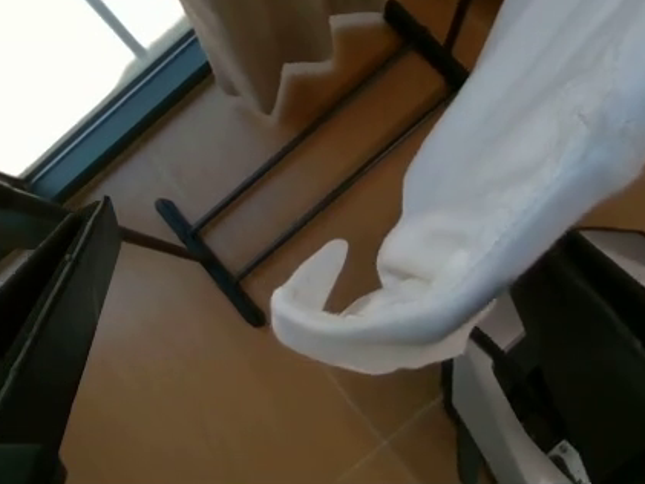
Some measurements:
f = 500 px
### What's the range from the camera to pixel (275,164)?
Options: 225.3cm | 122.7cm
122.7cm

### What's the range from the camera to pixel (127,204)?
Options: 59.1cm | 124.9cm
124.9cm

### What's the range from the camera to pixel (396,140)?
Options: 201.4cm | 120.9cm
120.9cm

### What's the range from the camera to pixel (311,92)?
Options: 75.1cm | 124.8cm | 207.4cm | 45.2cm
124.8cm

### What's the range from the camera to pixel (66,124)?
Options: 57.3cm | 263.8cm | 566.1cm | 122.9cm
122.9cm

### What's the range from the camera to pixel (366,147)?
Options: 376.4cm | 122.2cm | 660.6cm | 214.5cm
122.2cm

